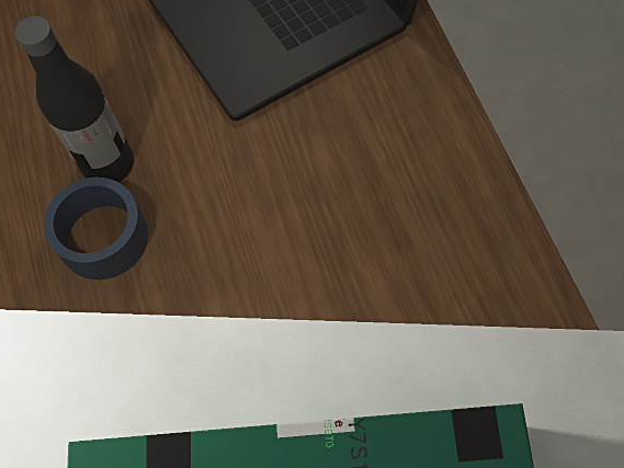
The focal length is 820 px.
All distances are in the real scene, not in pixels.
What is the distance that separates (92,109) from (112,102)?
0.166 metres

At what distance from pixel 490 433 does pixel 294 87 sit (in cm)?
68.7

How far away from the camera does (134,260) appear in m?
0.854

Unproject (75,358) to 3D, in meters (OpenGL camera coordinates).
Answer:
(-0.102, -0.054, -0.354)

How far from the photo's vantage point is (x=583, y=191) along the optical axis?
71.37 inches

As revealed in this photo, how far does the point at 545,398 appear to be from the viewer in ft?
1.105

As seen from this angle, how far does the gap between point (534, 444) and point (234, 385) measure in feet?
0.414

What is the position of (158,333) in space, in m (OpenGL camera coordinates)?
(-0.067, -0.044, -0.357)

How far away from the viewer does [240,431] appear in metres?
0.299

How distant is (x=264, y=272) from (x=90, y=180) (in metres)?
0.205

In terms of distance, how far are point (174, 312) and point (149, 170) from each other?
17.1 centimetres

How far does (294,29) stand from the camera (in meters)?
0.961

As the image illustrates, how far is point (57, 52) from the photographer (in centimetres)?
72.3

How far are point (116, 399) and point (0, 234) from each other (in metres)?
0.598

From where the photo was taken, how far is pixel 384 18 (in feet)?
3.157

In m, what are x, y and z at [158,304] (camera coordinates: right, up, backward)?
(-0.158, -0.072, -0.841)

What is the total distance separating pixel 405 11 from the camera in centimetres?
94.6

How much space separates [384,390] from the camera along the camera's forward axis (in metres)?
0.342
